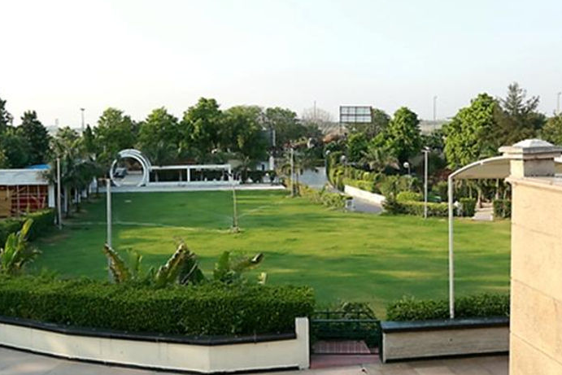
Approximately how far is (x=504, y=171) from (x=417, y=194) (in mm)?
29968

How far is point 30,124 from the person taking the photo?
64.3 meters

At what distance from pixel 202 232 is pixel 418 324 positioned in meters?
20.8

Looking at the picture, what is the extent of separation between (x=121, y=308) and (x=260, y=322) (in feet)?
9.36

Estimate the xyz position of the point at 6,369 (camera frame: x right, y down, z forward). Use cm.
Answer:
(-553, 367, 1155)

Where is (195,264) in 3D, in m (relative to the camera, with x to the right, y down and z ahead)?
(-2.02, 1.81, 13.69)

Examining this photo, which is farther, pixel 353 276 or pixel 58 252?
pixel 58 252

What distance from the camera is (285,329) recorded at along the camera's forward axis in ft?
37.7

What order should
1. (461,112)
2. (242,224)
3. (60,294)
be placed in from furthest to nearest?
(461,112)
(242,224)
(60,294)

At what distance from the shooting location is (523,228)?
732 cm

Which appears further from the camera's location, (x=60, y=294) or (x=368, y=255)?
(x=368, y=255)

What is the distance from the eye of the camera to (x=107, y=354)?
38.6ft

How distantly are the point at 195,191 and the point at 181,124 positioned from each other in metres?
18.3

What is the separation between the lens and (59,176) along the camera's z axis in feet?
116

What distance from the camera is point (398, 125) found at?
64.7 metres

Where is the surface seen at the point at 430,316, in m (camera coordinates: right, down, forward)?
(2.96, 2.57, 12.12)

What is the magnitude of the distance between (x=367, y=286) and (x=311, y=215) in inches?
780

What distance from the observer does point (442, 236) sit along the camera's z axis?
29.7m

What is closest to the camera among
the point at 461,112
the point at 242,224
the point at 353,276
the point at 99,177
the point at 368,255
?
the point at 353,276

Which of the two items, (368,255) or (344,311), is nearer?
(344,311)

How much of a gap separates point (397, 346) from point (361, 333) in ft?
3.43

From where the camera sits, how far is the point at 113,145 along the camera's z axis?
6764 centimetres

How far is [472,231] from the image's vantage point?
31.2 metres
